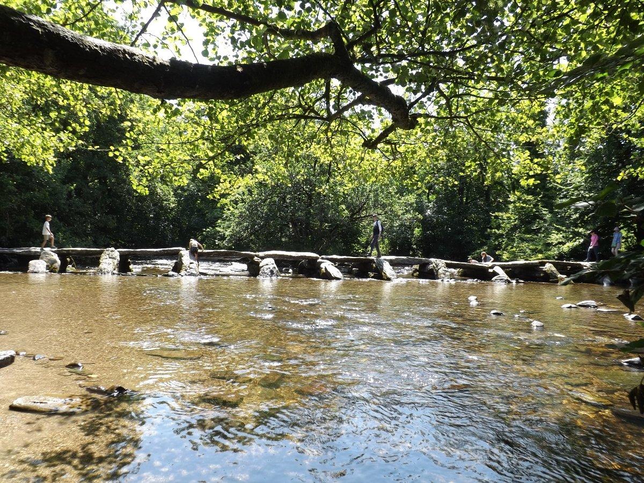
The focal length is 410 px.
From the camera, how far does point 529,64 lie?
6832mm

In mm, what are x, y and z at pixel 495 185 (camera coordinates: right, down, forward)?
(4662, -1496, 10930)

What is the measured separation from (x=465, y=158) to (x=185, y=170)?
6639mm

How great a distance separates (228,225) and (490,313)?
1858cm

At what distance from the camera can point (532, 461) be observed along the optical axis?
2.67 m

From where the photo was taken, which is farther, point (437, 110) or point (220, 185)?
point (220, 185)

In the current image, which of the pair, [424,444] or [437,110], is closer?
[424,444]

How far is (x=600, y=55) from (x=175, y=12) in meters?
7.51

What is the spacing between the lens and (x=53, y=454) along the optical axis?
8.54ft

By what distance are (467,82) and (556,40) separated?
5.13 ft

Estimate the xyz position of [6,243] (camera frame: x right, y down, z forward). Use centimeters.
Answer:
(-1672, 13, 2148)

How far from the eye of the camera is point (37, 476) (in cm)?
238

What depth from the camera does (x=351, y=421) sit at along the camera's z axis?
320 cm

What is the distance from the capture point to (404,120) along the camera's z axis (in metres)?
7.08

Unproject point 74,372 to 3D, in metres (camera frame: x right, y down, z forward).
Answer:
(-2.47, 1.31, 4.05)

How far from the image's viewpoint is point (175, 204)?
101 feet

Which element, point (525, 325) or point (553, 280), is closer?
point (525, 325)

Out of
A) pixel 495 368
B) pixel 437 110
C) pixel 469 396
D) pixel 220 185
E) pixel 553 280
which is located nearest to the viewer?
pixel 469 396

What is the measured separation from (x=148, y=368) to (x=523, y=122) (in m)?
9.28

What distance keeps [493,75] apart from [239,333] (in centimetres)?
621

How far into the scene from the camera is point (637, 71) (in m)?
2.29

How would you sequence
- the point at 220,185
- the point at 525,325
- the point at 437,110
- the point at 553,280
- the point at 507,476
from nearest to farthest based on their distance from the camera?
1. the point at 507,476
2. the point at 525,325
3. the point at 437,110
4. the point at 220,185
5. the point at 553,280

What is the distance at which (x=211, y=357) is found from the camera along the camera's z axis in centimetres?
467
